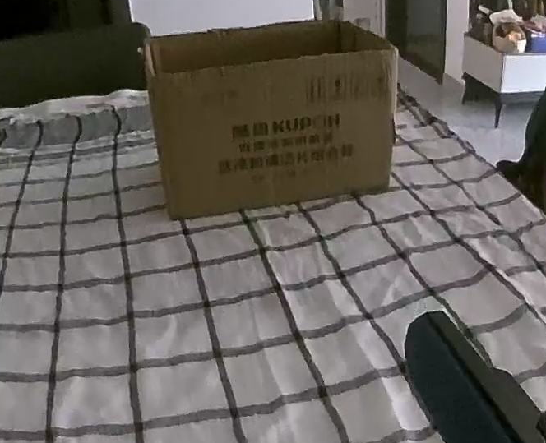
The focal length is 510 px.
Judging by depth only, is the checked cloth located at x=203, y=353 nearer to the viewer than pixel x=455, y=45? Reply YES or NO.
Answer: YES
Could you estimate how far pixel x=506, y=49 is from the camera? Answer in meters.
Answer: 2.156
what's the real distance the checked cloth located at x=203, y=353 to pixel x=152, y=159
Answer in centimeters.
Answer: 32.3
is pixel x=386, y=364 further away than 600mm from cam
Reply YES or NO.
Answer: NO
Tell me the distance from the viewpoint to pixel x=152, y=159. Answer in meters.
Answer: 0.603
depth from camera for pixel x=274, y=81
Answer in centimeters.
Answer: 42.7
